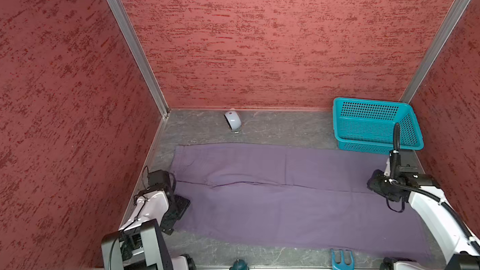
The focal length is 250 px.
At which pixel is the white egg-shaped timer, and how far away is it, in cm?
(232, 117), 108.9 cm
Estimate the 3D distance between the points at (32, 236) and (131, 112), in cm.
52.4
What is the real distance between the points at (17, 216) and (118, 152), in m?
0.38
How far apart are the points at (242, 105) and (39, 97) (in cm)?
78.2
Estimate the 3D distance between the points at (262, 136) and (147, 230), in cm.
73.4
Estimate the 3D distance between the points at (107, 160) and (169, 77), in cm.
45.6
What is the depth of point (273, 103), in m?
1.25
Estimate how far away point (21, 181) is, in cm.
55.2
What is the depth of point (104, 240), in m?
0.43
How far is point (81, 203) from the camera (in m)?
0.73
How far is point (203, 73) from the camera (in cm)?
109.9
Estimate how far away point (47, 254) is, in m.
0.62
